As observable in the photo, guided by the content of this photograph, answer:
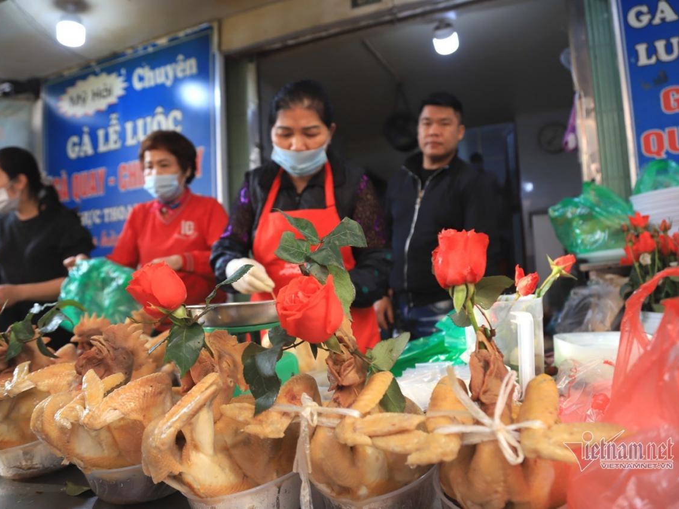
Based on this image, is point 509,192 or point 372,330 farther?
point 509,192

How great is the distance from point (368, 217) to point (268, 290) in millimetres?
556

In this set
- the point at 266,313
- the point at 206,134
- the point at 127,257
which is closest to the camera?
the point at 266,313

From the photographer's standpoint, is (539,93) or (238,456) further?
(539,93)

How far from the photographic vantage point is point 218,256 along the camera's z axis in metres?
1.79

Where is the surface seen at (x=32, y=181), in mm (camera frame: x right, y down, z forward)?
(-1726, -409, 2640)

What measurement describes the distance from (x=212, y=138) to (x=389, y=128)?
2533 millimetres

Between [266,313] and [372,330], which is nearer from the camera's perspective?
[266,313]

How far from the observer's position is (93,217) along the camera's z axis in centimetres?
427

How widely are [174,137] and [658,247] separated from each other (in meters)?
2.27

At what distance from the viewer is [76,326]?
3.64 feet

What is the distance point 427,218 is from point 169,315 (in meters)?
1.98

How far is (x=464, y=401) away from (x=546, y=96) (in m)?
6.40

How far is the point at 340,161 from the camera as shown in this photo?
1909 millimetres

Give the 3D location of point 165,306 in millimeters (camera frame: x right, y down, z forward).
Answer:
(-265, 79, 720)

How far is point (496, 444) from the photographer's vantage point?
58cm

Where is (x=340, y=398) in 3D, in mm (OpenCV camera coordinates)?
(1, 201, 663)

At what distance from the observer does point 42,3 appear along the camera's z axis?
3389 mm

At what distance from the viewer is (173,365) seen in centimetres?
110

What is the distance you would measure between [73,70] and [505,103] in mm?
5014

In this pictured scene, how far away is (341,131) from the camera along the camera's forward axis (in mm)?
6986

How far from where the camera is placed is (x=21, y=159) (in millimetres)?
2612

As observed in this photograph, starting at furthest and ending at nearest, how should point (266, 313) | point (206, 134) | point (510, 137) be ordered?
point (510, 137)
point (206, 134)
point (266, 313)
